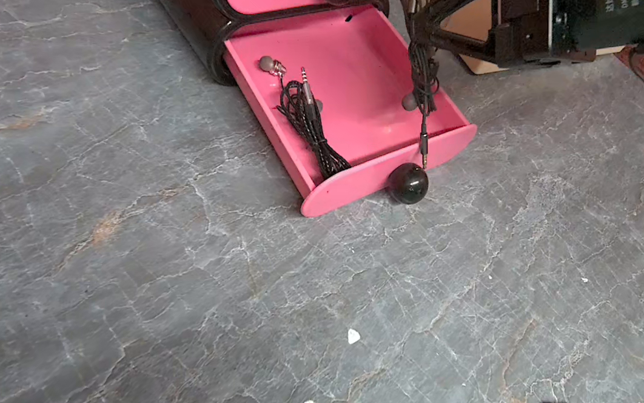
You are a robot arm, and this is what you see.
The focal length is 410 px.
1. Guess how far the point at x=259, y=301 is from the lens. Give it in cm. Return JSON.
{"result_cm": 26.4}
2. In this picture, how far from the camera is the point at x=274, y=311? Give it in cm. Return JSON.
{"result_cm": 26.2}
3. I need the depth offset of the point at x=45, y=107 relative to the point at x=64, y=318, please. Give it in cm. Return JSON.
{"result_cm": 7.1}
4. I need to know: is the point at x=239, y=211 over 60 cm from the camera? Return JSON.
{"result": false}
